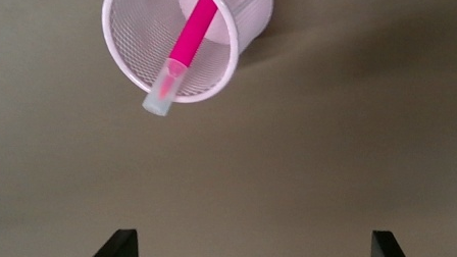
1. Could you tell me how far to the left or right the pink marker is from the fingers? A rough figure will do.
left: 6 cm
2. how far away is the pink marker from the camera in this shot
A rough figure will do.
~25 cm
